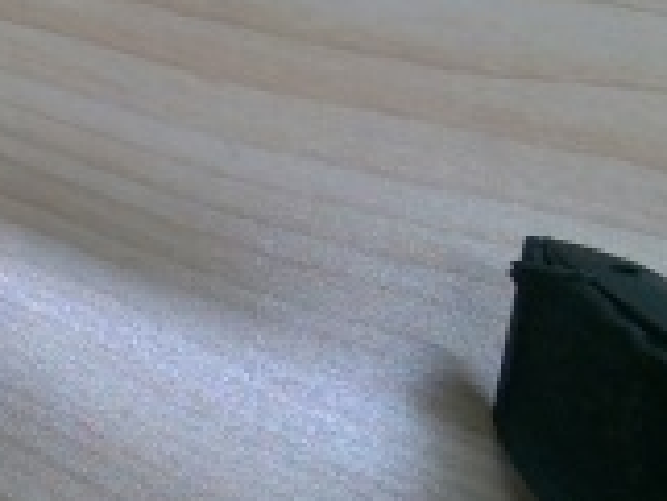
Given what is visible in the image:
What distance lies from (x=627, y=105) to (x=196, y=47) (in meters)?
0.06

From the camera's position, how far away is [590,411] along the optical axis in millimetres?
85

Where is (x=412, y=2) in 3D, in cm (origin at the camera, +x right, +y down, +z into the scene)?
(1.1, -3.8, 14.3)

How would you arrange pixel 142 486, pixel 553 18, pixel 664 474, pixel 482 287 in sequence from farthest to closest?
pixel 553 18 → pixel 482 287 → pixel 142 486 → pixel 664 474

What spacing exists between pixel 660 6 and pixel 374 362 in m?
0.08

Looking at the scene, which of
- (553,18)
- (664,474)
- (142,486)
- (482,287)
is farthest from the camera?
(553,18)

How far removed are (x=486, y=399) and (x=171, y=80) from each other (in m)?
0.06

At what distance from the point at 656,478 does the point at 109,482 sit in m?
0.05

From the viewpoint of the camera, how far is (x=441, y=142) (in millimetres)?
131

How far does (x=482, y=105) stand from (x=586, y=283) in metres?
0.05

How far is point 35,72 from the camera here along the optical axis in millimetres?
123

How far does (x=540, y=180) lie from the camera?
0.13 meters

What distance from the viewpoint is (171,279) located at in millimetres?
112

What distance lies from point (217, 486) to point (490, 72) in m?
0.07

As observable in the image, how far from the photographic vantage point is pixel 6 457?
0.317 feet

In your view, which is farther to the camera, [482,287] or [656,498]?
[482,287]

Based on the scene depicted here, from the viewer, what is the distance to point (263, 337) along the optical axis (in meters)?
0.11

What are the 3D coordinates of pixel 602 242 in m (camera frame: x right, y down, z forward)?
(0.034, -0.001, 0.128)

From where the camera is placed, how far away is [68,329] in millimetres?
106

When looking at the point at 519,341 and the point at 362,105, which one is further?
the point at 362,105

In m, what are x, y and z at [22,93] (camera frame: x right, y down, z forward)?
(-0.043, -0.022, 0.121)

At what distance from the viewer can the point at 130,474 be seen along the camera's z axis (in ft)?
0.33

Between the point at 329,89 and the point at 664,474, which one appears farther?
the point at 329,89
